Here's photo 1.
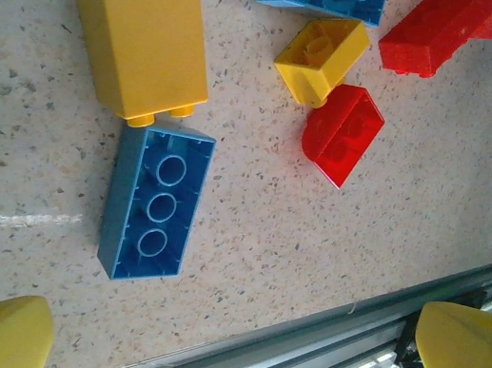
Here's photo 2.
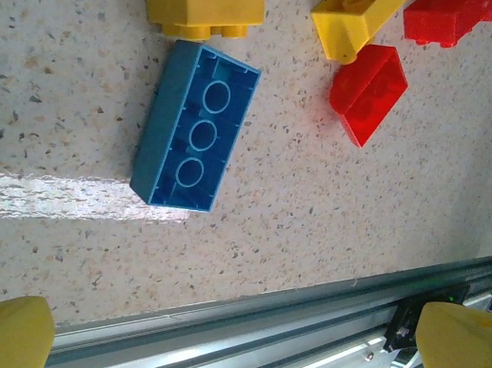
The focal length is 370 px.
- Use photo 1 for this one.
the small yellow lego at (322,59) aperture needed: 42 mm
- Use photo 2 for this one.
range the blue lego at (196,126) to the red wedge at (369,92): 107 mm
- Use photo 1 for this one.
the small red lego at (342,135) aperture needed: 38 mm
